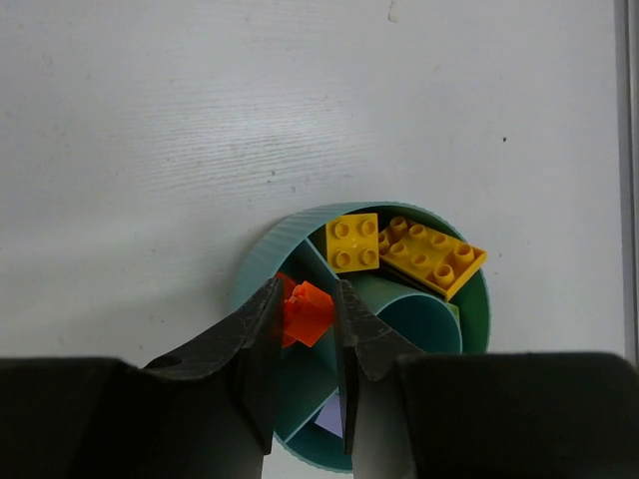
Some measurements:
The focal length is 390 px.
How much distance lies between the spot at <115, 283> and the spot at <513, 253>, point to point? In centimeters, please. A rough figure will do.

Around 34 cm.

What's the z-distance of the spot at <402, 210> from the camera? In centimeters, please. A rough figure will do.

Around 22 cm.

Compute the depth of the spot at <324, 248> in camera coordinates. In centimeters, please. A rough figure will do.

Around 21 cm.

